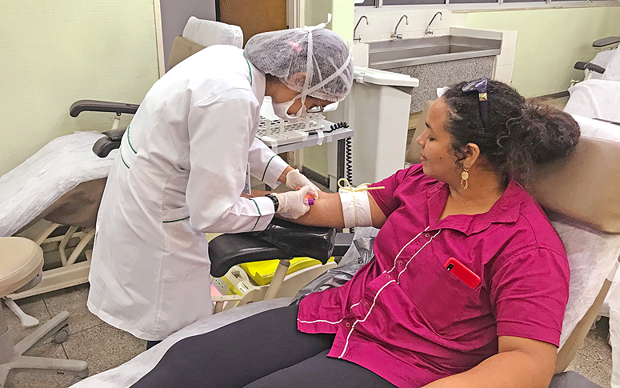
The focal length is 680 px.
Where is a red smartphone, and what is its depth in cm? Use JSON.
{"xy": [462, 272], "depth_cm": 156.0}
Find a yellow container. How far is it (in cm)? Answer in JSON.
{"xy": [270, 266], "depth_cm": 227.8}
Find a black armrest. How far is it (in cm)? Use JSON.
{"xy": [276, 246], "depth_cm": 182.4}
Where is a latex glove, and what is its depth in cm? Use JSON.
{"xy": [293, 203], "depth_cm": 184.5}
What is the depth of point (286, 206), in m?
1.833
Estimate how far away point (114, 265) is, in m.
1.860
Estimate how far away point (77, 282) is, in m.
2.671
